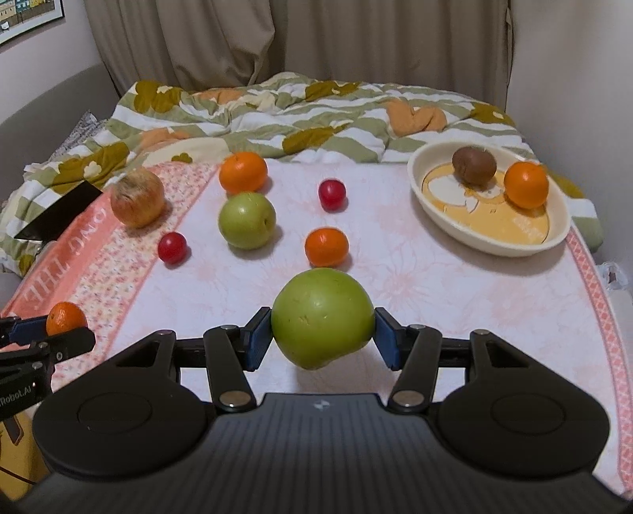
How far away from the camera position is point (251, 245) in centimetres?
26.6

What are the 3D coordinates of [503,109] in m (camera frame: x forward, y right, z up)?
(1.103, 0.868, 0.649)

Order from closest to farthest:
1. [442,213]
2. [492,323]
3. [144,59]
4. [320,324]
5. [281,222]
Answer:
[320,324] → [492,323] → [442,213] → [281,222] → [144,59]

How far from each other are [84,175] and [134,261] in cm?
83.7

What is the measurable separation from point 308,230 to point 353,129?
1.782ft

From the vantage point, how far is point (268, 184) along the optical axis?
1.167ft

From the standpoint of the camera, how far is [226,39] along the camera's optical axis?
3.540ft

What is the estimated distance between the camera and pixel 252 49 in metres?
1.09

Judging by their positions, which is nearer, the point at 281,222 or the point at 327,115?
the point at 281,222

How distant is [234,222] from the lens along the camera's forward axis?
25.5 cm

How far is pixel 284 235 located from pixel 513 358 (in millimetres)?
244

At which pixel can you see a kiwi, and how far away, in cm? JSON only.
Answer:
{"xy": [474, 165], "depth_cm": 29.9}

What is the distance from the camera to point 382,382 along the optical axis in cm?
18.6

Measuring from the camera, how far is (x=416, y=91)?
1078 millimetres

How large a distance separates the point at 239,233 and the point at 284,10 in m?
1.30

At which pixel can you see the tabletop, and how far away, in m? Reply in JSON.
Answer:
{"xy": [435, 277], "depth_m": 0.243}

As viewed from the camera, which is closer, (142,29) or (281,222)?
(281,222)

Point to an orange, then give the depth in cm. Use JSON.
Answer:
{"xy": [526, 185], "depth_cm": 26.1}

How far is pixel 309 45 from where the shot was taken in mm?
1173

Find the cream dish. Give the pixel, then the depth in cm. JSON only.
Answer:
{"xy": [554, 237], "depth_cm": 22.4}

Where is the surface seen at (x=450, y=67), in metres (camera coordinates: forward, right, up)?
(1.163, 0.641, 0.876)
